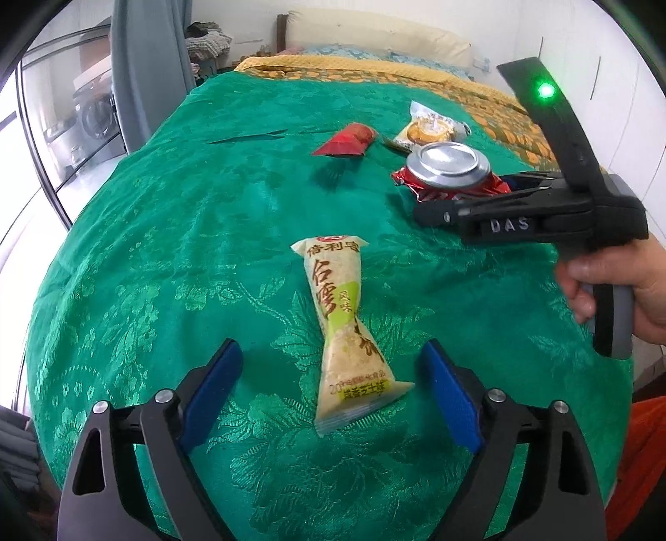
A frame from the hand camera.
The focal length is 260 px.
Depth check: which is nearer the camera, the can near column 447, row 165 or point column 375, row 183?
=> the can near column 447, row 165
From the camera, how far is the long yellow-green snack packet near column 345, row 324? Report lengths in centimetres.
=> about 9.8 cm
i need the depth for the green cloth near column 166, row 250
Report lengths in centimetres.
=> about 15.2 cm
